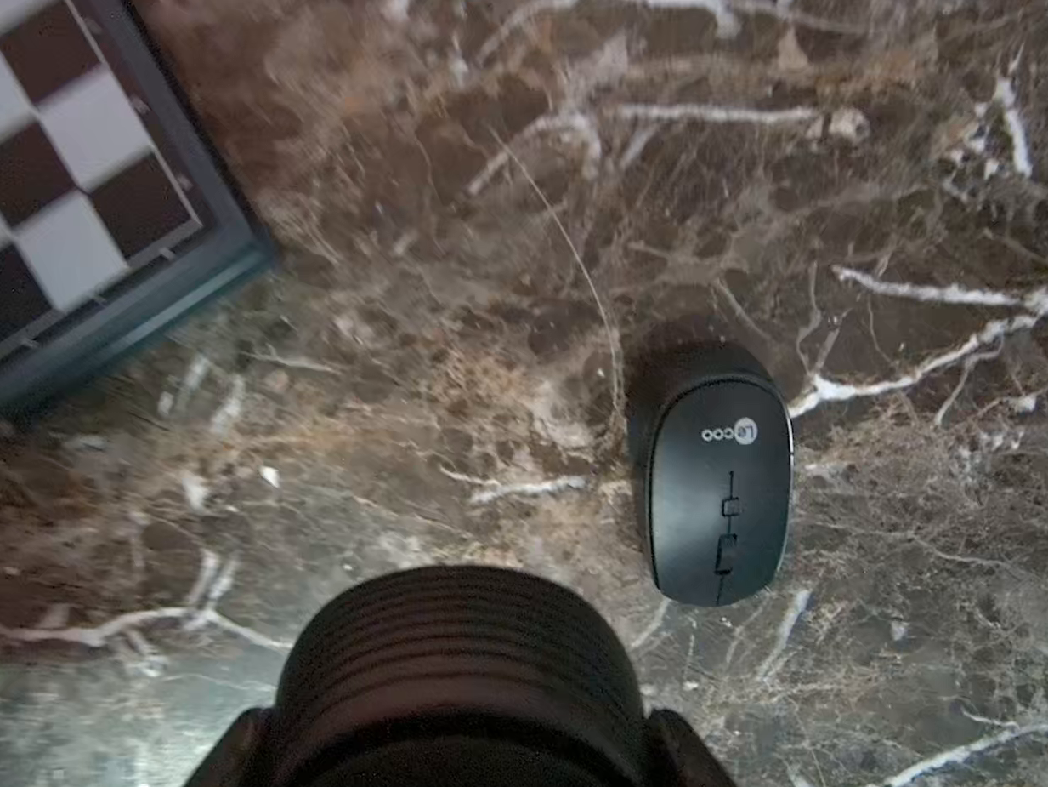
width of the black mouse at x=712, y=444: 5.8cm
